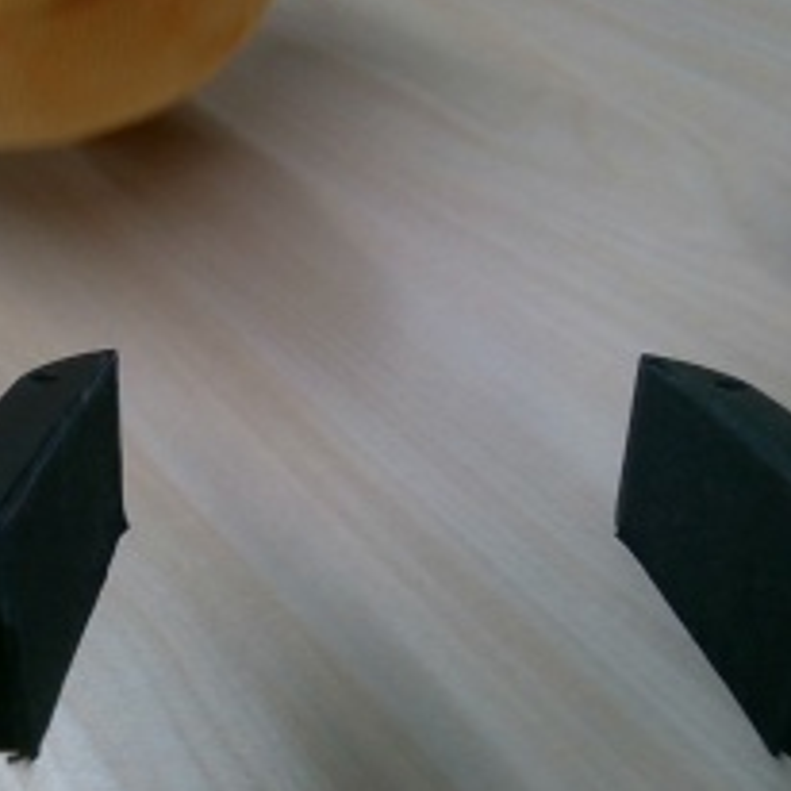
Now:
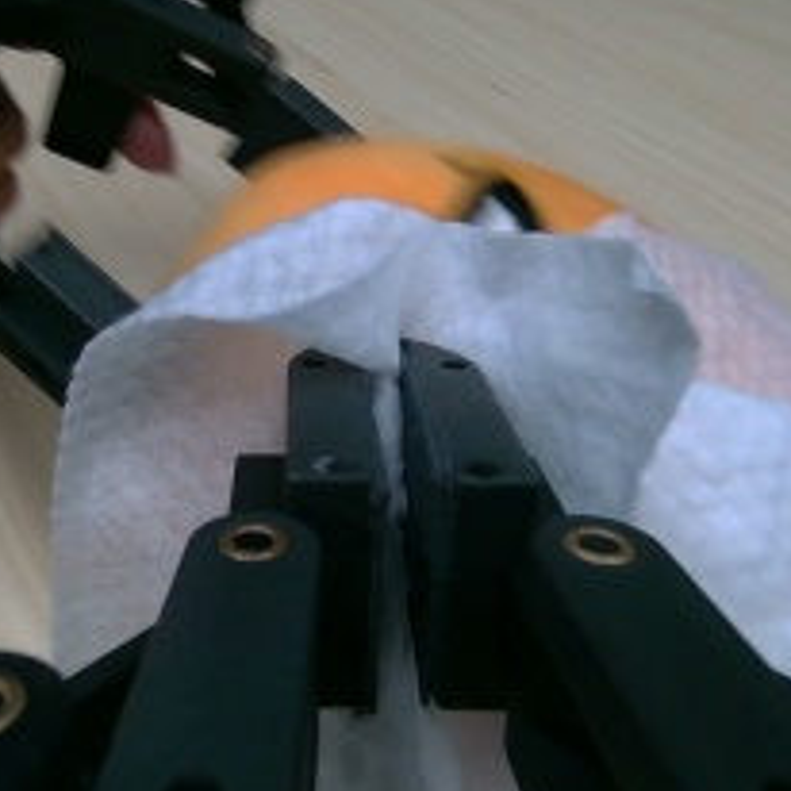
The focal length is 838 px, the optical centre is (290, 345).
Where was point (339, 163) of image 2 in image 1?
out of view
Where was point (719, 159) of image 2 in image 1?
out of view
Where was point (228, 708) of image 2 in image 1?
on the gripper
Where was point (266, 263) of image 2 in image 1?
out of view
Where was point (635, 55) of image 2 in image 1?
out of view
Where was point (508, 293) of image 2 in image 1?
out of view
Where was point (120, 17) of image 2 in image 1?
out of view
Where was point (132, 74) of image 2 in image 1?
out of view
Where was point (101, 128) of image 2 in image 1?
out of view
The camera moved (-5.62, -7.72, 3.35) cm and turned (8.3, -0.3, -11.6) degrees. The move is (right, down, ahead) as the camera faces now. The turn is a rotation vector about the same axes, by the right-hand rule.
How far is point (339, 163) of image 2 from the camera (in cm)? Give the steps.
Same point in image 1: out of view, so can't triangulate
Depth ≈ 15.1 cm
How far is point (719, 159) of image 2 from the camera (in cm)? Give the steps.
Same point in image 1: out of view, so can't triangulate
Depth ≈ 33.2 cm
